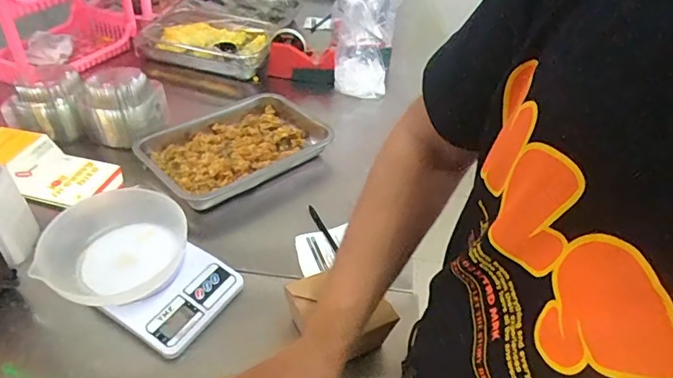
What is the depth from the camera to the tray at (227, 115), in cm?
87.0
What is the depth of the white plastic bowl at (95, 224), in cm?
62.6
